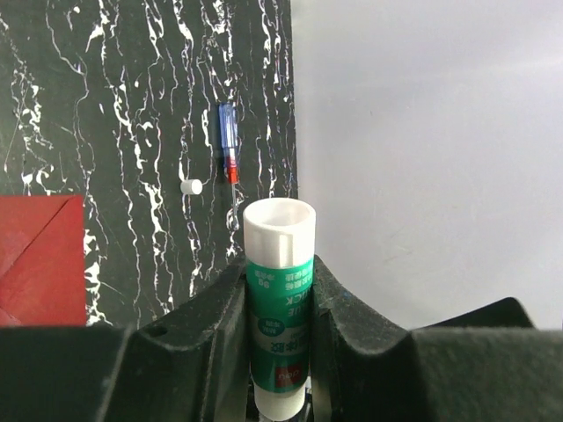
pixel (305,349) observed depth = 12 cm
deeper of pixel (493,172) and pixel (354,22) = pixel (354,22)
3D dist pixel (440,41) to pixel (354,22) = 17 cm
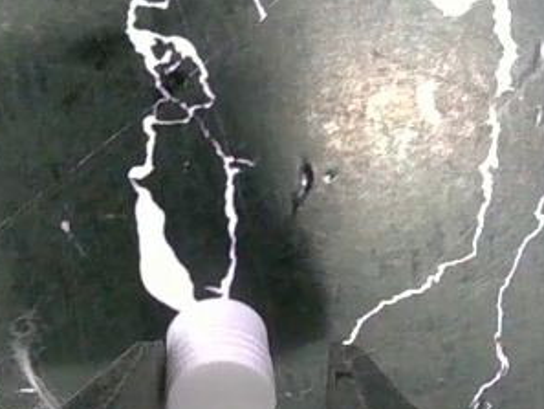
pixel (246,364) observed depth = 14 cm
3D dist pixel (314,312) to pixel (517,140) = 5 cm
